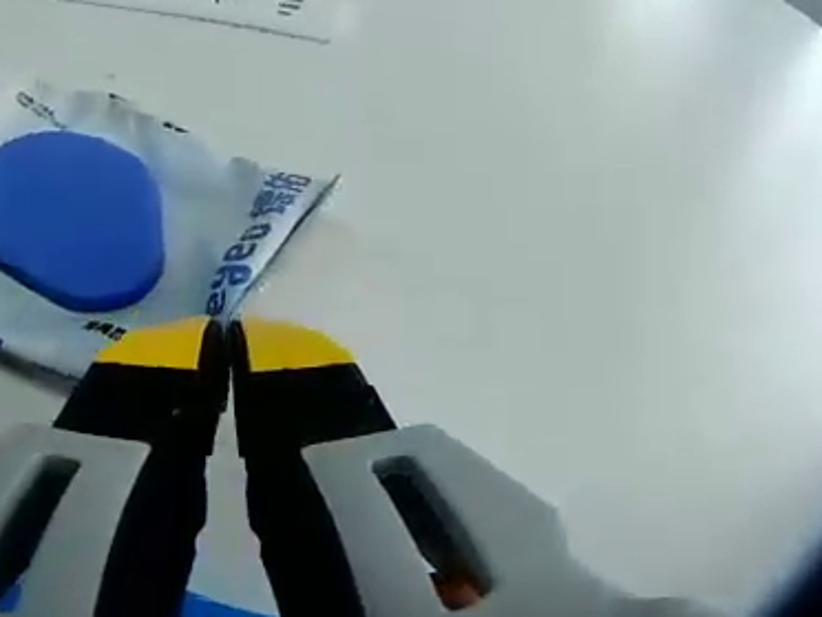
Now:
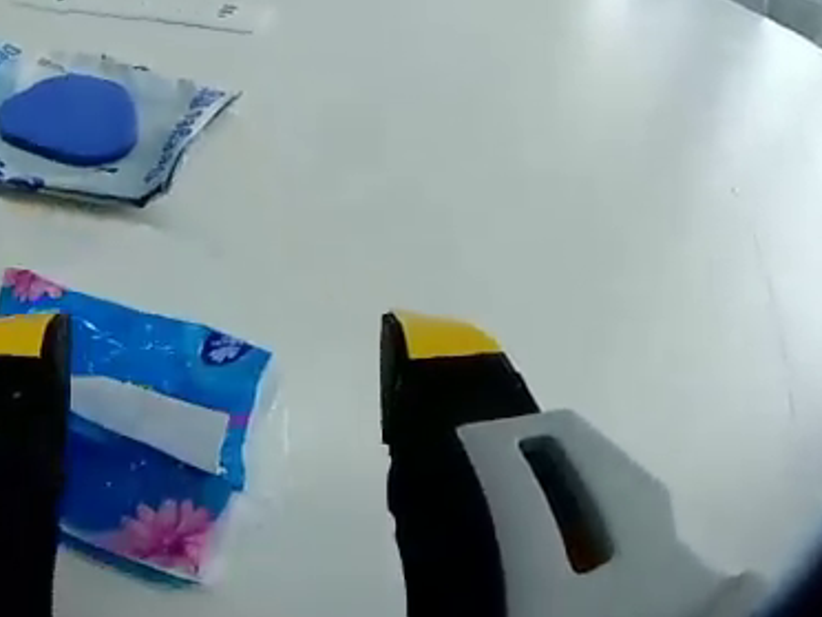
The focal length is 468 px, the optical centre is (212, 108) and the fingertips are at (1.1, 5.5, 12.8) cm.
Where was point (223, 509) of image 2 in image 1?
out of view
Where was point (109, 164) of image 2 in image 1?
[113, 318]
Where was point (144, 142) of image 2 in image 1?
[175, 276]
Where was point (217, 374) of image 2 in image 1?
out of view
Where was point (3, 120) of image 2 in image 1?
out of view
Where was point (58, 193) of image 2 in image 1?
[24, 363]
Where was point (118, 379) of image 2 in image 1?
out of view
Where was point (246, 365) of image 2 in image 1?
out of view
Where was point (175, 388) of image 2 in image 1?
out of view
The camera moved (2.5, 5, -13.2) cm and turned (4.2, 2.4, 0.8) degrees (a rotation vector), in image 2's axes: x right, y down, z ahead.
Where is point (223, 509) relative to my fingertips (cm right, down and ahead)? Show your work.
Match in image 1: out of view, so can't triangulate
Estimated depth ≈ 10.4 cm
Right of the camera ≈ 0.3 cm
Down from the camera ≈ 12.3 cm
Offset = (right, down, depth) - fingertips = (0.3, 12.3, 10.4) - (1.1, 5.5, 12.8) = (-0.8, 6.8, -2.4) cm
If I closed now, would that point be between the fingertips? no
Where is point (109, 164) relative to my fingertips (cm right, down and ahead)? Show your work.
Match in image 1: (113, 318)
Lens distortion: large, but it has little effect on this depth
With the camera's turn undone = (113, 318) rotated by (-4.2, -2.4, -0.8) degrees = (92, 365)
Parallax in y = 365 - 164 = 201 px
Pixels from centre = 365 - 108 = 257 px
Depth = (focal length × move down - pixels from centre × move ahead) / parallax = (468 × 5 - 257 × (-13.2)) / 201 = (2340 - (-3392.4)) / 201 = 5732.4 / 201 = 28.5 cm
Right of the camera ≈ -6.4 cm
Down from the camera ≈ 3.5 cm
Offset = (right, down, depth) - fingertips = (-6.4, 3.5, 28.5) - (1.1, 5.5, 12.8) = (-7.5, -2.0, 15.7) cm
If I closed now, would that point be between the fingertips? no
